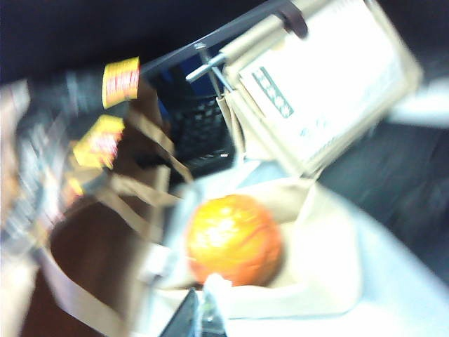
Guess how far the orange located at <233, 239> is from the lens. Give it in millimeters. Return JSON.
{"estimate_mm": 232}
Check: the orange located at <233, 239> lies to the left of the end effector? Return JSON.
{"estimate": false}
